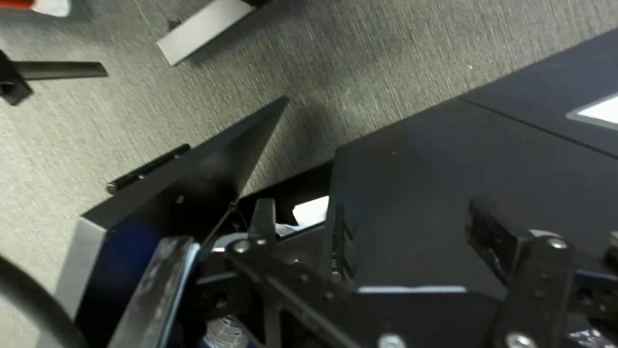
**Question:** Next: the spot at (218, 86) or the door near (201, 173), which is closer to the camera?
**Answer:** door near (201, 173)

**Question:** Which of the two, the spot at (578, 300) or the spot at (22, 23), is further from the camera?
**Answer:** spot at (22, 23)

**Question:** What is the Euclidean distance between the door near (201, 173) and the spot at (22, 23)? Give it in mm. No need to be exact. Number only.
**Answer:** 1105

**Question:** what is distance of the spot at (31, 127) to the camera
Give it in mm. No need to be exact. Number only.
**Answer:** 1157

